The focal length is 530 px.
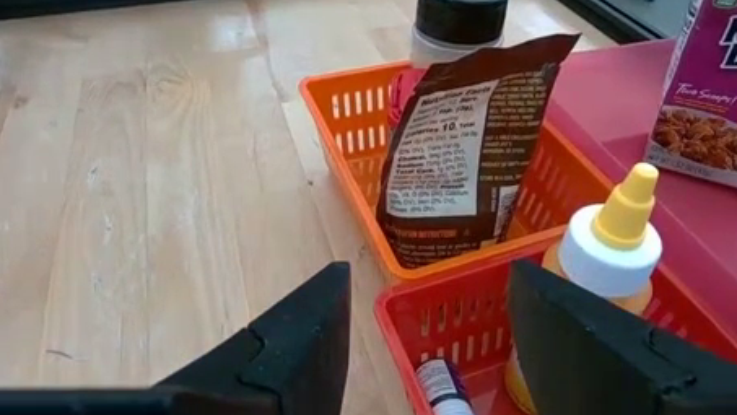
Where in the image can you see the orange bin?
(350,126)

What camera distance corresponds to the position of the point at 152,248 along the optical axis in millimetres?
281

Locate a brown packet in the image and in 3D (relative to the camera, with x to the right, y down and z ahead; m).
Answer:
(464, 147), at (0.039, -0.025, 0.212)

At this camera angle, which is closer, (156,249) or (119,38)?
(156,249)

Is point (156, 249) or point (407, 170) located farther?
point (156, 249)

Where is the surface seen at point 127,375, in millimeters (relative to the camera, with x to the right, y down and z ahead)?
(-104, 72, 229)

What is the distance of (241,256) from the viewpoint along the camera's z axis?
0.277 m

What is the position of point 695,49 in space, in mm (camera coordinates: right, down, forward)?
(176, -85, 275)

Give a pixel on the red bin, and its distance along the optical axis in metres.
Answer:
(480, 326), 0.217 metres

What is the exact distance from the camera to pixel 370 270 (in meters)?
0.271

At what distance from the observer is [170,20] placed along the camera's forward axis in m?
0.478

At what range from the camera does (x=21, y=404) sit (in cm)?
3.5

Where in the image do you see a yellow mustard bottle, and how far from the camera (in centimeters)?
[606,244], 15.2 centimeters

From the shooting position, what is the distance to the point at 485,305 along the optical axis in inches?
8.31

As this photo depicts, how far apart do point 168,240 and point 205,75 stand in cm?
17.3

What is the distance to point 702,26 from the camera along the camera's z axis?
0.875 ft

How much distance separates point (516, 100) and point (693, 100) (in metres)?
0.149

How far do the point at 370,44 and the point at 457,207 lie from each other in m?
0.266

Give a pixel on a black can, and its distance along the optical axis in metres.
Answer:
(459, 10), 0.241 metres

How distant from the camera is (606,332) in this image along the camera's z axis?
7.2 centimetres

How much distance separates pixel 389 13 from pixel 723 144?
306 mm

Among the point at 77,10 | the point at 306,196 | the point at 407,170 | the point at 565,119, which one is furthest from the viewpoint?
the point at 77,10
